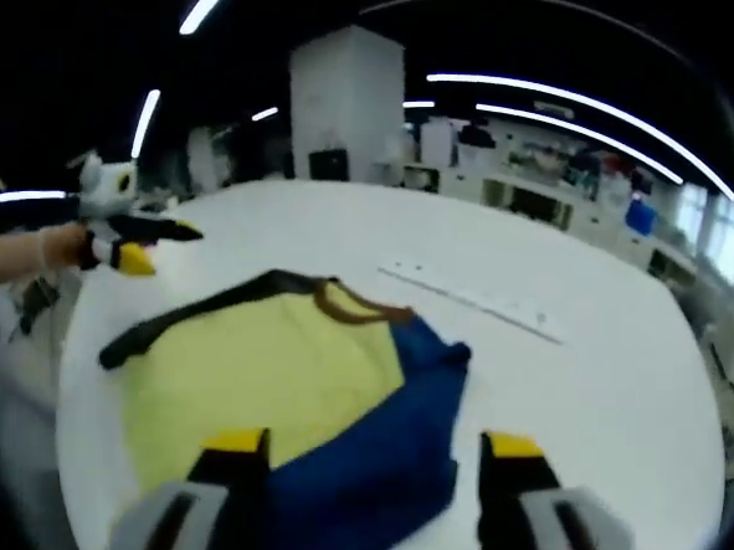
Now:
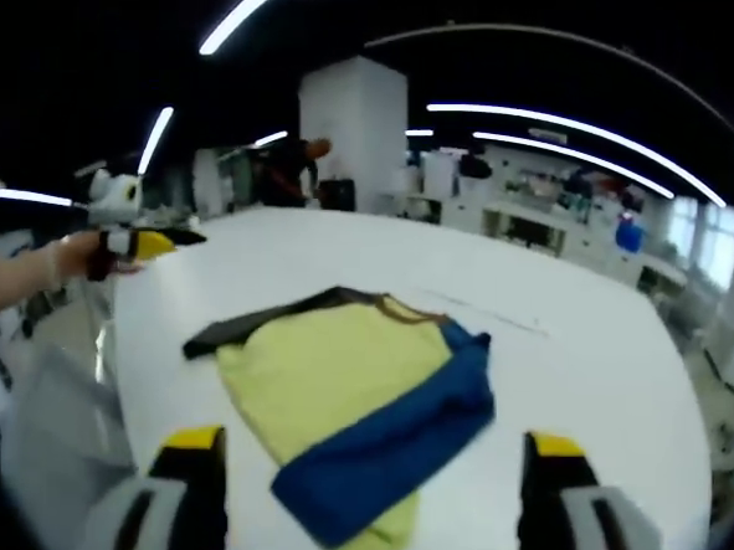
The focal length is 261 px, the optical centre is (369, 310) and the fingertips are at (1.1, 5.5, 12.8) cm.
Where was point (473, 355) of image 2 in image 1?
[441, 379]
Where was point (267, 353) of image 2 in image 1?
[165, 366]
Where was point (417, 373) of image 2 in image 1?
[353, 400]
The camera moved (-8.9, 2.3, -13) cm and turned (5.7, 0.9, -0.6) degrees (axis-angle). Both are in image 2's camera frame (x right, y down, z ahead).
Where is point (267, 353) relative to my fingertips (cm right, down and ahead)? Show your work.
Same point in image 1: (165, 366)
Lens distortion: too large to triangulate
Depth ≈ 32.7 cm
Right of the camera ≈ -13.6 cm
Down from the camera ≈ 5.7 cm
From the fingertips = (right, down, depth) - fingertips = (-13.6, 5.7, 32.7) - (1.1, 5.5, 12.8) = (-14.7, 0.2, 19.9) cm
Between the fingers? no
